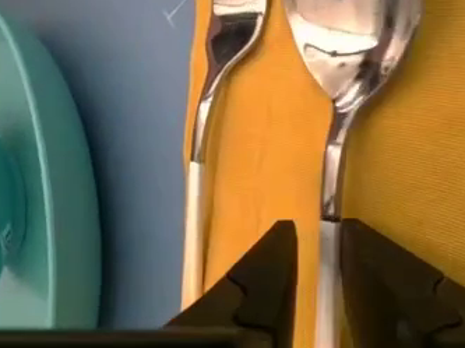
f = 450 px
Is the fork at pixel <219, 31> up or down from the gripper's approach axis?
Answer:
Up
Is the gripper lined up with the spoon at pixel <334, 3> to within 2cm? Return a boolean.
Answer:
False
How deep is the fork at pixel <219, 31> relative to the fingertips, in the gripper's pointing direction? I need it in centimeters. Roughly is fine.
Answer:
4cm
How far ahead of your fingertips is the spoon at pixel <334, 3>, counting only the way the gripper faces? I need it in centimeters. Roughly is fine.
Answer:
2cm
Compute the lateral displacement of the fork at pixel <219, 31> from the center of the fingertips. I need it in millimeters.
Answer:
Left 26mm
